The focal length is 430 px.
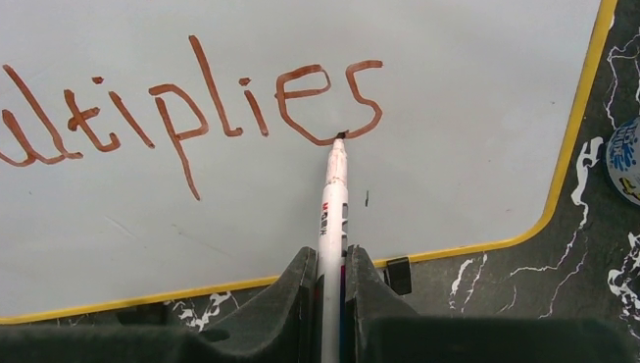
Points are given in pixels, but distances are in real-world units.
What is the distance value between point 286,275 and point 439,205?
12.9 cm

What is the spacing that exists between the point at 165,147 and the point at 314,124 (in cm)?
6.5

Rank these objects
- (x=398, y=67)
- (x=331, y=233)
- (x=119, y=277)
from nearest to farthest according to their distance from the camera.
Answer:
(x=331, y=233) < (x=398, y=67) < (x=119, y=277)

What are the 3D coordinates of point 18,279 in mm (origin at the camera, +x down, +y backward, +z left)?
(54, -242, 164)

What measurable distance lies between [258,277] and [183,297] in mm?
49

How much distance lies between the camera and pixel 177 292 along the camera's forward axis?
0.258 metres

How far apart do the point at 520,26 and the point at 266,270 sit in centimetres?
17.9

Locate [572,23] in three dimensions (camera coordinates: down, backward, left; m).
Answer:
(-0.061, -0.159, -0.098)

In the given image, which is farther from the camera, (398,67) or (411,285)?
(411,285)

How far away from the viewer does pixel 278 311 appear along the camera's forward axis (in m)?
0.088

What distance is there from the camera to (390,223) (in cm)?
22.8

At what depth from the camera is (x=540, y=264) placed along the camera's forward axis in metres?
0.271

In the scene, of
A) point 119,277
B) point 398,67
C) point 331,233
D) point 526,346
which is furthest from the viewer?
point 119,277

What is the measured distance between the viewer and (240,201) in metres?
0.212

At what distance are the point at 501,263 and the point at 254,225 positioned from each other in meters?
0.166

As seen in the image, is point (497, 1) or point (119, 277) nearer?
point (497, 1)

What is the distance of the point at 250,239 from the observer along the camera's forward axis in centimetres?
23.1

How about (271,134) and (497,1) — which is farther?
(271,134)

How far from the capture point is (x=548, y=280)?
0.268 m

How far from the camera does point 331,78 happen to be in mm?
172

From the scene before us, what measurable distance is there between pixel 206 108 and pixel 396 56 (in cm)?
7.9

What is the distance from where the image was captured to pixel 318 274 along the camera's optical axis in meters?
0.130

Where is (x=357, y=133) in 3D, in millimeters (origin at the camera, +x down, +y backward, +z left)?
(-21, -189, -17)
